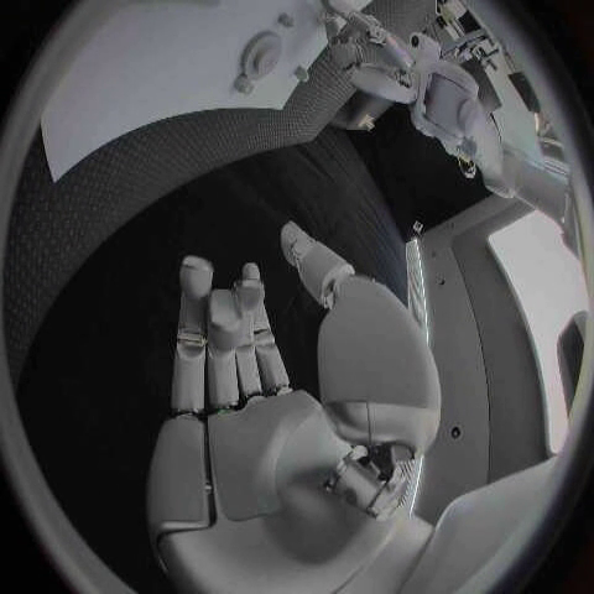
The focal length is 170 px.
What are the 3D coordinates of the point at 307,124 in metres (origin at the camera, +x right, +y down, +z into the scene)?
(0.052, -0.467, 0.450)

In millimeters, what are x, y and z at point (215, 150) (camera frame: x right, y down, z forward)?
(-139, -214, 241)

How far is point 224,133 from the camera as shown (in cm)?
22.1

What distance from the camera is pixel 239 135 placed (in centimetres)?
26.0

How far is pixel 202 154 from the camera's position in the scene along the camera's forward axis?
0.219 metres

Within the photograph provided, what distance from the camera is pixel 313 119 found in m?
0.445

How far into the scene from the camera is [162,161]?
0.157 m

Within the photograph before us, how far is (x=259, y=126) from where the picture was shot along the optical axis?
28.5 centimetres

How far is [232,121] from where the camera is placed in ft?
0.694

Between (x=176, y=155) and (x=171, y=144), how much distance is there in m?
0.024

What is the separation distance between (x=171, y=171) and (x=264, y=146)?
0.934ft

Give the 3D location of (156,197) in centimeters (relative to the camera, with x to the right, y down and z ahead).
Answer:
(-21.9, -12.8, 19.7)

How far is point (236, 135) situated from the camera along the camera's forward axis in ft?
0.836

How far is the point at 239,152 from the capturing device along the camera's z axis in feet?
1.032
